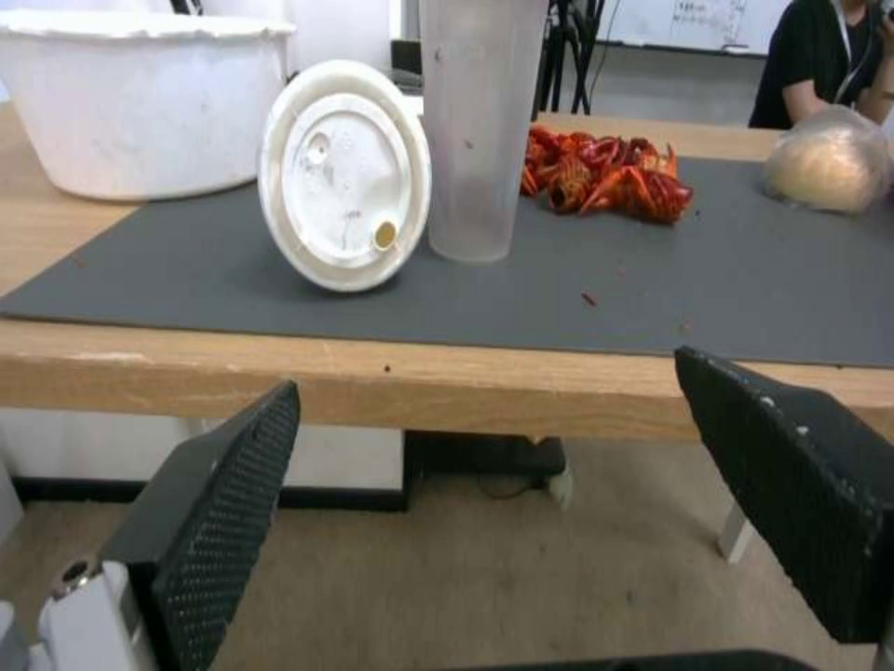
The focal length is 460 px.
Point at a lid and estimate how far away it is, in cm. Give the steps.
Location: (344, 175)
Opposite edges: (258, 176), (431, 176)
Apparent span = 431 − 258 = 173 px
Actual span ≈ 8.7 cm
Distance from the camera = focal length × actual span ÷ apparent span = 460 × 8.7 ÷ 173 = 23.1 cm
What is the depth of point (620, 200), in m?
0.385
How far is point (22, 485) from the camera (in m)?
1.099
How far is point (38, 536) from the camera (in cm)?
104.4
